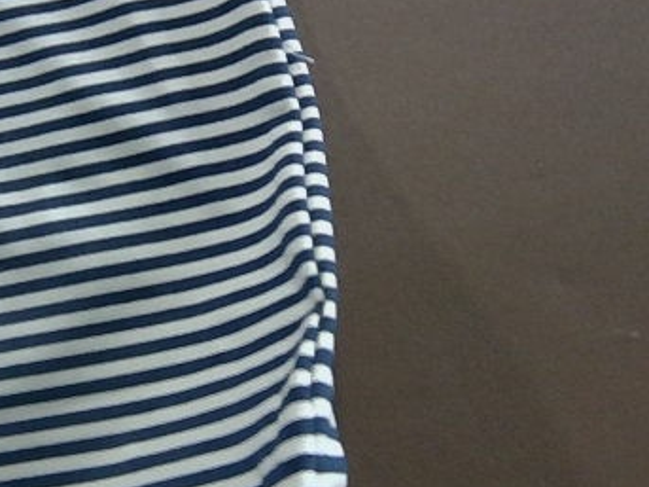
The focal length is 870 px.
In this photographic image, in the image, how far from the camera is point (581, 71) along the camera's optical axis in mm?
208

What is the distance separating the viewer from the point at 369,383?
0.656 ft

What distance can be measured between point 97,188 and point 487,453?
0.348 feet

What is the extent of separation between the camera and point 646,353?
0.653 ft

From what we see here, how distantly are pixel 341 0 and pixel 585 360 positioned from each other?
0.327 feet

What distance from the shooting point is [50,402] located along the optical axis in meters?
0.200

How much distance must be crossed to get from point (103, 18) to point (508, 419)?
0.438 ft

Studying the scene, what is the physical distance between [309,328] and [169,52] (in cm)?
7.5

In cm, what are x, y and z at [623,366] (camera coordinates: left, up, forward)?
(-6.3, -2.6, 19.9)

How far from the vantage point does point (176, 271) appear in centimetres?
20.2

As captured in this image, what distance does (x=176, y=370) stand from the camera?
199mm

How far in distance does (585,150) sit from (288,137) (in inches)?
2.65

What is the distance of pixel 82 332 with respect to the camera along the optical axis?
0.662ft

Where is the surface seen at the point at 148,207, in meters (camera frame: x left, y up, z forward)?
(0.042, 0.008, 0.205)

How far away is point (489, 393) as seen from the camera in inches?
7.84

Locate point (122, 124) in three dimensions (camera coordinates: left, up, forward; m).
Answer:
(0.049, 0.029, 0.207)

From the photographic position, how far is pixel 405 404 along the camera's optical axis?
19.9cm

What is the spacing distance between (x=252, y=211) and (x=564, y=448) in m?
0.084
